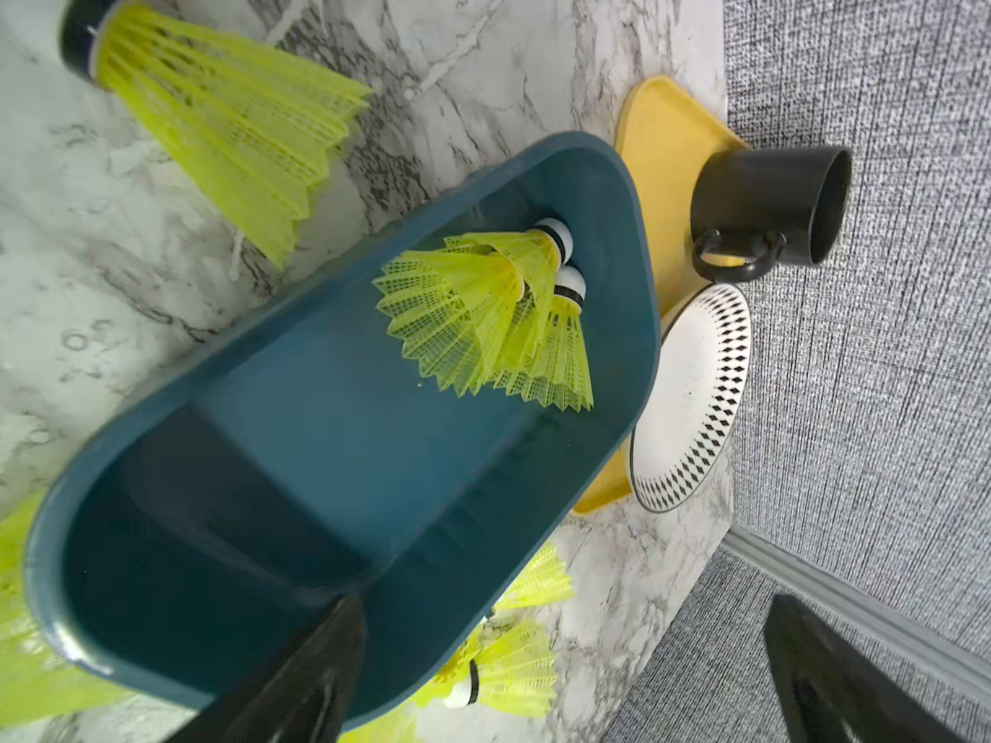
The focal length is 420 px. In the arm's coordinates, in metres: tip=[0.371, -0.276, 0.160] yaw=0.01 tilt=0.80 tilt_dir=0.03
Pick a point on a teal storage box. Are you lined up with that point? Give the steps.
Teal storage box: at (290, 478)
Where the gripper would land if it went straight down: (327, 396)
Offset right in the picture: about -0.022 m
Offset up in the picture: about -0.030 m
Picture right, in the arm's axes = (cos(yaw), sin(yaw)) = (cos(0.01), sin(0.01)) = (1.000, 0.010)
Picture up, in the arm's axes = (-sin(yaw), cos(yaw)) = (-0.010, 1.000)
Move = offset right * picture right + offset up * picture up = -0.022 * (1.000, 0.010) + (-0.030) * (-0.010, 1.000) = (-0.022, -0.030) m
Goal = tip + move = (0.371, -0.276) + (-0.022, -0.030) = (0.349, -0.306) m
Length of the move = sqrt((-0.022)^2 + (-0.030)^2) = 0.037 m
Lined up (within 0.02 m)? 0.037 >= 0.02, so no
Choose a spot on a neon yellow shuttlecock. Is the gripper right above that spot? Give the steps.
Neon yellow shuttlecock: at (542, 584)
Where the gripper would land if it went straight down: (327, 396)
Offset right in the picture: about 0.085 m
Offset up in the picture: about -0.146 m
Picture right, in the arm's axes = (cos(yaw), sin(yaw)) = (cos(0.01), sin(0.01)) = (1.000, 0.010)
Picture up, in the arm's axes = (-sin(yaw), cos(yaw)) = (-0.010, 1.000)
Move = offset right * picture right + offset up * picture up = 0.085 * (1.000, 0.010) + (-0.146) * (-0.010, 1.000) = (0.086, -0.145) m
Goal = tip + move = (0.371, -0.276) + (0.086, -0.145) = (0.457, -0.421) m
Length of the move = sqrt(0.086^2 + (-0.145)^2) = 0.169 m
Lined up (within 0.02 m)? 0.169 >= 0.02, so no
